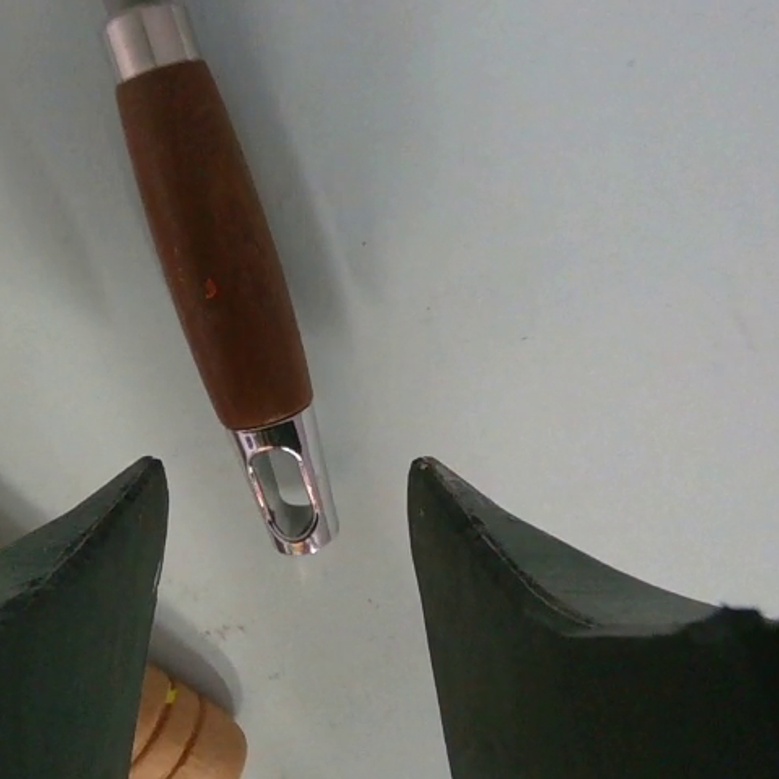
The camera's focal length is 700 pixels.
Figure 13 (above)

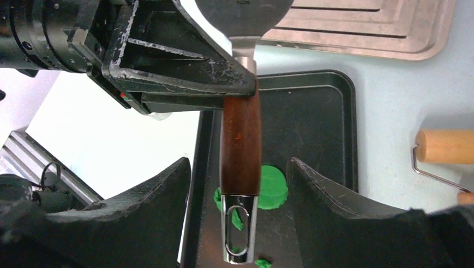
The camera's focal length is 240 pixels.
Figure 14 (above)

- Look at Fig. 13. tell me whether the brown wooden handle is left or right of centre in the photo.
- left
